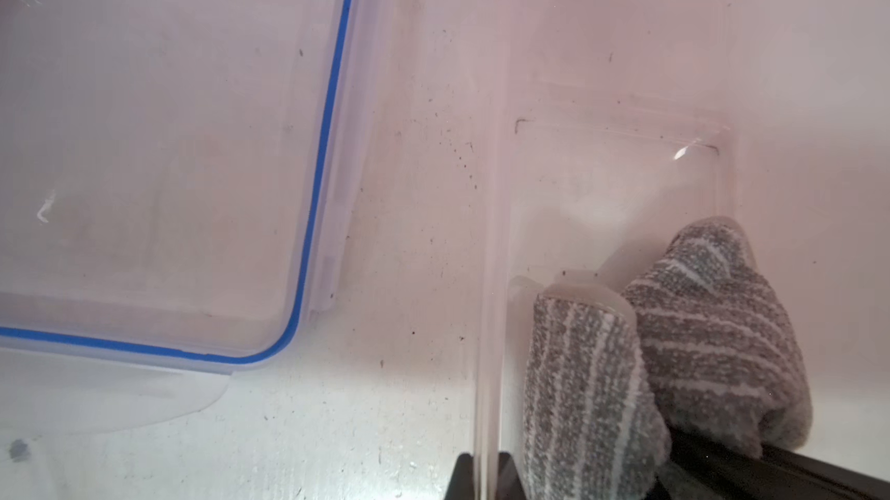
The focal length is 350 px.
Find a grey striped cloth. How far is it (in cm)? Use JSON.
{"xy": [710, 333], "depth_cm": 13.2}
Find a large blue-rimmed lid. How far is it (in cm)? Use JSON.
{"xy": [157, 87], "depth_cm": 13.9}
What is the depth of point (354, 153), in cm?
15.0
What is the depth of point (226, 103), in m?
0.142
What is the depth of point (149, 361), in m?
0.135
